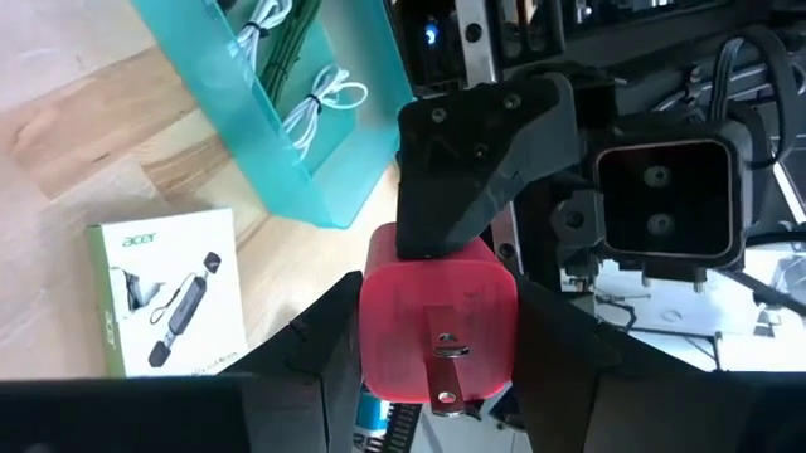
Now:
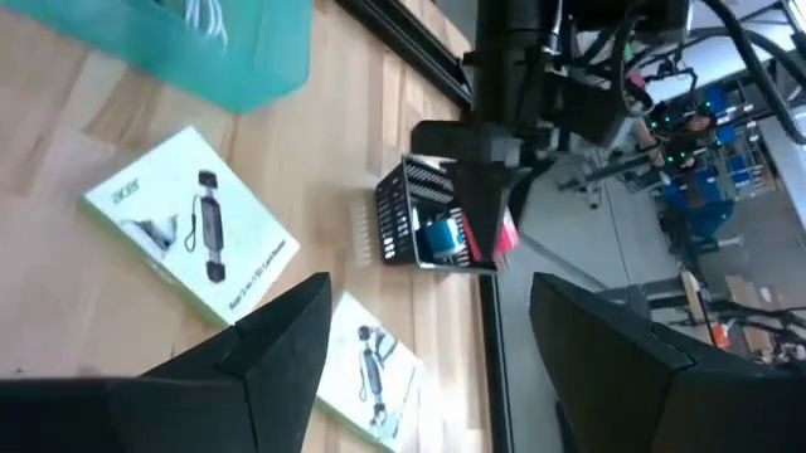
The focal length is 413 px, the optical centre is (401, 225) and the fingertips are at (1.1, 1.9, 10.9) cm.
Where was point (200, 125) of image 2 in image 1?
[238, 208]
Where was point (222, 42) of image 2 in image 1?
[299, 155]
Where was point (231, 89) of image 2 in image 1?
[280, 192]
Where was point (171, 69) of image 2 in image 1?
[245, 151]
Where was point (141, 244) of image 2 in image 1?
[114, 294]
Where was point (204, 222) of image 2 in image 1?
[183, 300]
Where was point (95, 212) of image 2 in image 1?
[98, 244]
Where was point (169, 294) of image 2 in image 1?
[100, 353]
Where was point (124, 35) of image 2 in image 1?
[231, 112]
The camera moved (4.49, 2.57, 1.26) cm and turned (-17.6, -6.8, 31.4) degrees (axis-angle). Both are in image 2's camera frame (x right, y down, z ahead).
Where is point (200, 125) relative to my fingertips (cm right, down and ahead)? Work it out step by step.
In image 1: (238, 208)
Lens distortion: small
With the camera's turn undone = (238, 208) rotated by (17.6, 6.8, -31.4) degrees = (268, 161)
Parallax in x = 268 - 200 = 68 px
Pixels from centre = 268 - 401 = -133 px
Depth = (focal length * move right - pixels from centre * move ahead) / parallax = (413 * 4.49 - (-133) * 1.26) / 68 = (1854.37 - (-167.58)) / 68 = 2021.95 / 68 = 29.7 cm
Right of the camera = (x - centre x) * depth / focal length = (200 - 401) * 29.7 / 413 = -14.5 cm
Down from the camera = (y - centre y) * depth / focal length = (125 - 225) * 29.7 / 413 = -7.2 cm
Offset = (right, down, depth) - fingertips = (-14.5, -7.2, 29.7) - (1.1, 1.9, 10.9) = (-15.6, -9.1, 18.8) cm
Between the fingers? no
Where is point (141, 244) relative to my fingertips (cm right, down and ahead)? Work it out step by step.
In image 1: (114, 294)
Lens distortion: small
With the camera's turn undone = (114, 294) rotated by (17.6, 6.8, -31.4) degrees = (228, 284)
Parallax in x = 228 - 141 = 87 px
Pixels from centre = 228 - 401 = -173 px
Depth = (focal length * move right - pixels from centre * move ahead) / parallax = (413 * 4.49 - (-173) * 1.26) / 87 = (1854.37 - (-217.98)) / 87 = 2072.35 / 87 = 23.8 cm
Right of the camera: about -15.1 cm
Down from the camera: about 1.2 cm
Offset = (right, down, depth) - fingertips = (-15.1, 1.2, 23.8) - (1.1, 1.9, 10.9) = (-16.2, -0.7, 12.9) cm
Between the fingers? no
